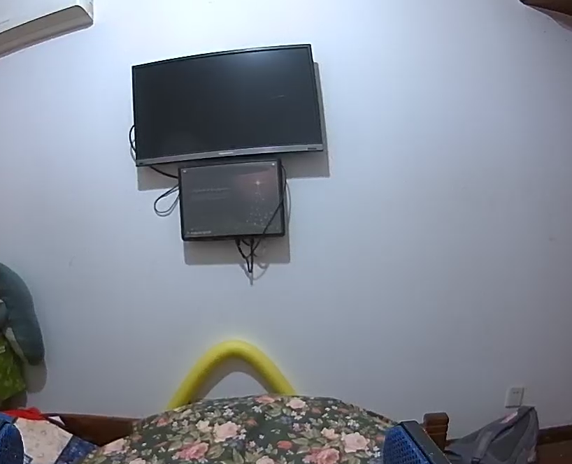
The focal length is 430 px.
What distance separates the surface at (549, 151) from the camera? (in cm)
Estimated at 164.7 centimeters.

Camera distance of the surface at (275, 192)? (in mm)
It's 1603 millimeters away.

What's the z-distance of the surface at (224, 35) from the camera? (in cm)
The surface at (224, 35) sits about 169.7 centimeters away.

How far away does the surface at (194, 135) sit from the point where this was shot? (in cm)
I'd say 161.9 centimeters.

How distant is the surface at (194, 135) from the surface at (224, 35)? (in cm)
Around 48.2 centimeters.

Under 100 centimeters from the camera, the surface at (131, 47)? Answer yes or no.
No

